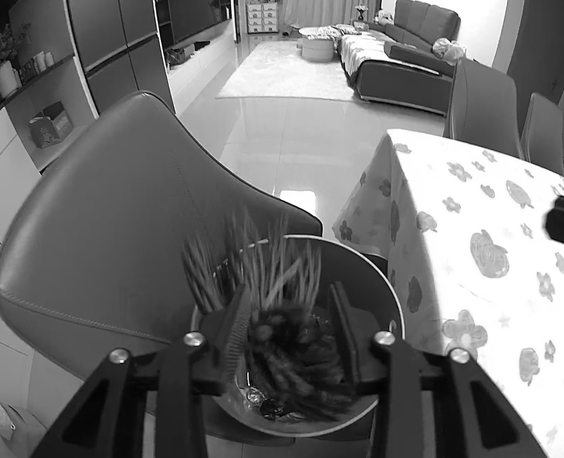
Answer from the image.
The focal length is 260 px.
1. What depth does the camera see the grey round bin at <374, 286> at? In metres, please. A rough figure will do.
Roughly 0.28m.
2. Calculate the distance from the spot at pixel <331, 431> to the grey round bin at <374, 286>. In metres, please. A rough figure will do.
My estimate is 0.17m.
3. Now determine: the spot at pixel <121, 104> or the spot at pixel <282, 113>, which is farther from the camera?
The spot at pixel <282, 113> lies farther out.
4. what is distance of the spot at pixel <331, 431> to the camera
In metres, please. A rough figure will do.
Approximately 0.18m.
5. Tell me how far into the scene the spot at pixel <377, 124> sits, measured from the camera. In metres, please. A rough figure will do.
1.87m or so.
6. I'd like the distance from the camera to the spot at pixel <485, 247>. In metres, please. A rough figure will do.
Approximately 0.28m.
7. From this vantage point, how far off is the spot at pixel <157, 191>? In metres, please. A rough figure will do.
The camera is 0.34m from the spot at pixel <157, 191>.
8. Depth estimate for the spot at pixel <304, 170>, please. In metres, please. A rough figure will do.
Depth: 1.54m.
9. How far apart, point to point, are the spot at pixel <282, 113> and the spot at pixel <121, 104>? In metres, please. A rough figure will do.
roughly 1.87m
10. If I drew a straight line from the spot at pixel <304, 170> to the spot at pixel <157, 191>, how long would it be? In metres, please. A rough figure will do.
Somewhere around 1.28m.
